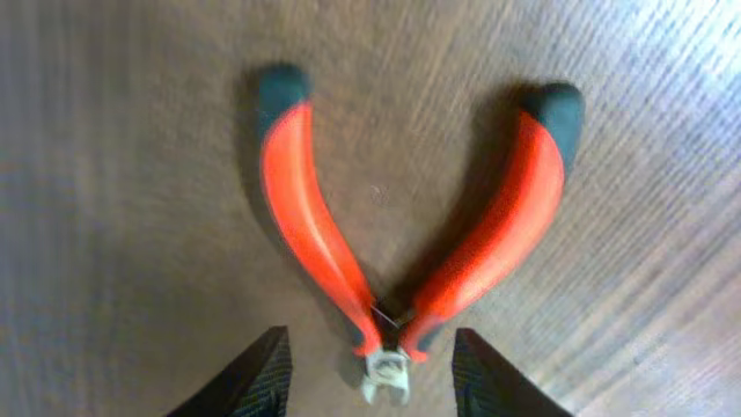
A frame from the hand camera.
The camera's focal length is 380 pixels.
1. Which way is the red pliers at <503, 239> from the fingertips, left or right, and how far (cm)? Round it. Answer in JSON. Use signs: + is right.
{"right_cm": 3}
2. Which vertical adjustment, up or down in the camera picture, aims the jaws straight at the red pliers at <503, 239>? Answer in JSON.
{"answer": "up"}
3. how far till the fingertips are even with the red pliers at <503, 239>
(in cm) Round it. Answer in JSON.
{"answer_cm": 1}
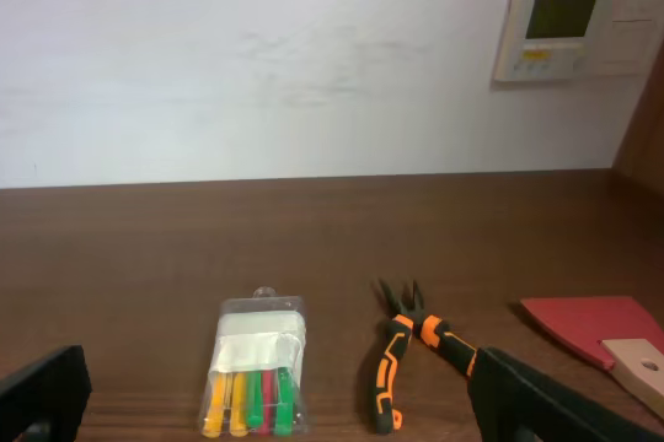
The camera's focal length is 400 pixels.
4. Which way is the wooden handle at <642, 366> from the fingertips, left or right, and how far (cm)? Round it. Answer in JSON. Positive means right.
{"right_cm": 26}
5. Which vertical adjustment, up or down in the camera picture, aims the jaws straight at the wooden handle at <642, 366>? Answer in JSON.
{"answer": "down"}
6. how far till the fingertips are even with the wooden handle at <642, 366>
(in cm) Round it. Answer in JSON.
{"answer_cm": 14}
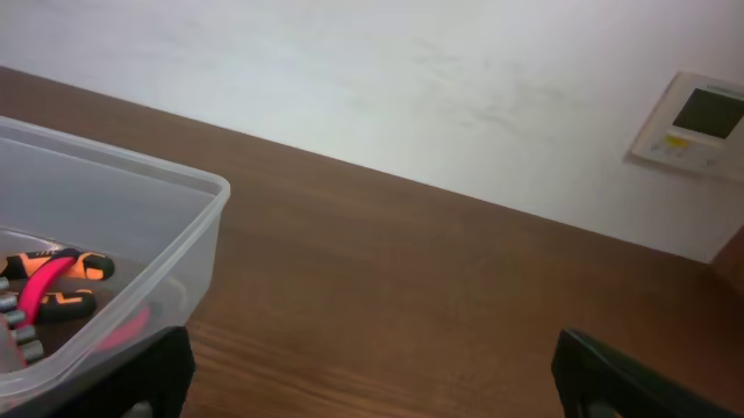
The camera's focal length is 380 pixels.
7. Which way is the container at <97, 197> from the fingertips, left or right, and how far (cm)? Round it. Answer in JSON. Use signs: + is right.
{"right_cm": -22}
8. how far till the fingertips are even with the container at <97, 197>
(in cm) Round it. Answer in JSON.
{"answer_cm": 20}
